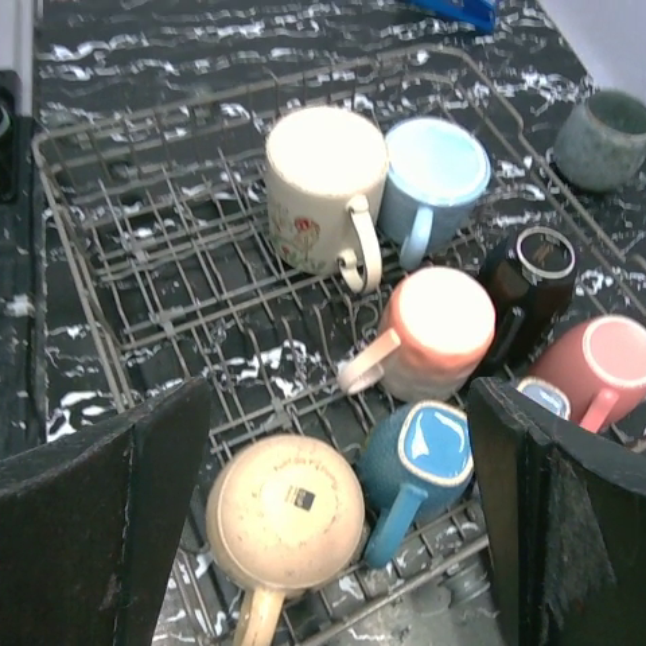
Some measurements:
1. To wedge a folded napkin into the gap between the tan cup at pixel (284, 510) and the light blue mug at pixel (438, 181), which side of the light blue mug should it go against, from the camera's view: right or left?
left
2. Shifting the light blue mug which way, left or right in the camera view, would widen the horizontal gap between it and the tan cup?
right
